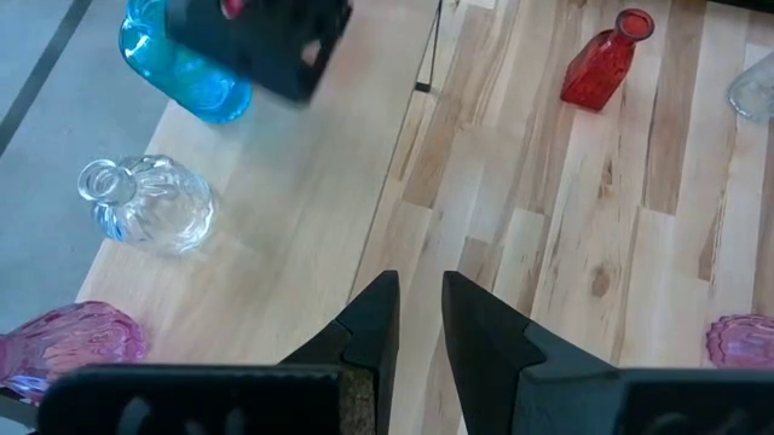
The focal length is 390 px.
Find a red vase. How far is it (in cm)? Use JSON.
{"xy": [598, 68], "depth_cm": 42.7}
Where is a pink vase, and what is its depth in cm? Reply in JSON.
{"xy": [85, 334], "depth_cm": 23.4}
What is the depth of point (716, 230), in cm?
43.6
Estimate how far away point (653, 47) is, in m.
0.496
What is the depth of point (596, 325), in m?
0.415
